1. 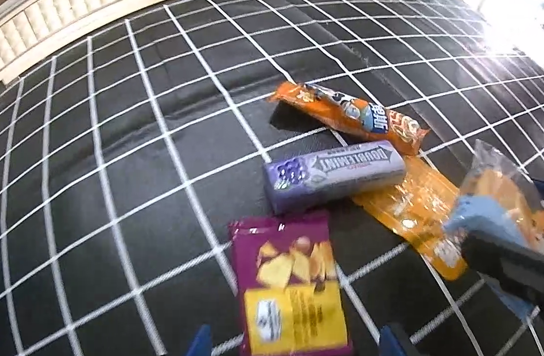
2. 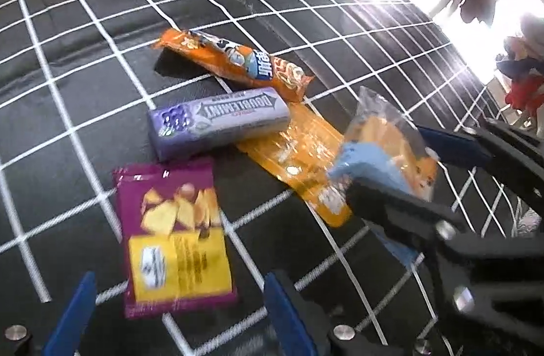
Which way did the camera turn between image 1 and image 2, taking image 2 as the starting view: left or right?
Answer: left
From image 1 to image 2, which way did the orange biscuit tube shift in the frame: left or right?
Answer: left
